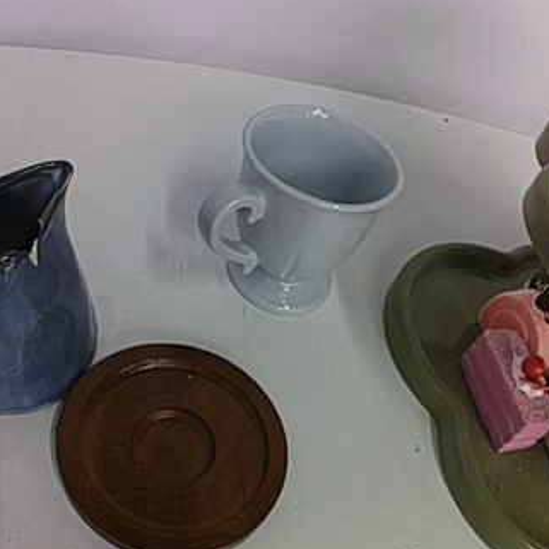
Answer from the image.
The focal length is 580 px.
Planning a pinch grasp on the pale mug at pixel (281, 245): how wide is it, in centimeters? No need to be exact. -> 7 centimetres
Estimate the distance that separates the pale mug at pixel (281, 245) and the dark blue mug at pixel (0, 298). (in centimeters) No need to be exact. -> 14 centimetres
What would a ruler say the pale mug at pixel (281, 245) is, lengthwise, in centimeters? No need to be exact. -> 12 centimetres
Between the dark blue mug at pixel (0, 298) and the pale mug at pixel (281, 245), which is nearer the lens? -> The dark blue mug
